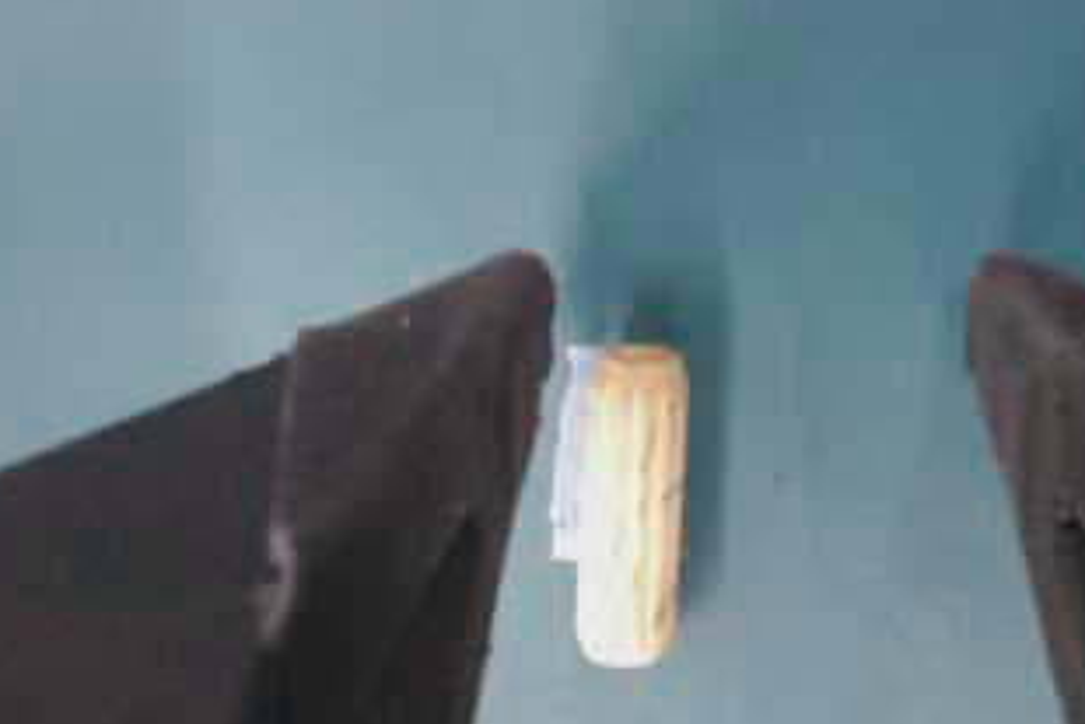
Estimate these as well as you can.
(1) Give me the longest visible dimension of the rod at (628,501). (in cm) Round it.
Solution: 2
